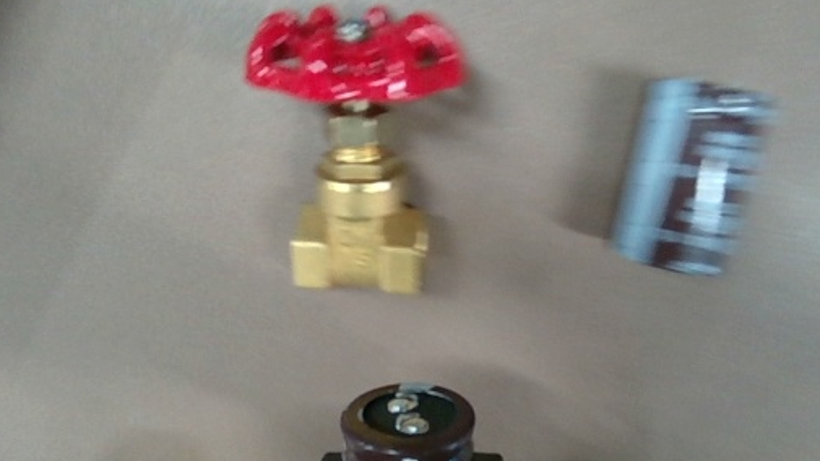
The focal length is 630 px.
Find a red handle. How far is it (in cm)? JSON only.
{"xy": [323, 57], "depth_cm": 13.4}
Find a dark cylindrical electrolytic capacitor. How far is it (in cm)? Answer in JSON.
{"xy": [406, 430], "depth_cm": 13.9}
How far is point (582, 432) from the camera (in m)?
0.202
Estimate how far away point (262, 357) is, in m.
0.201
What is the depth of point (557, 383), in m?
0.199
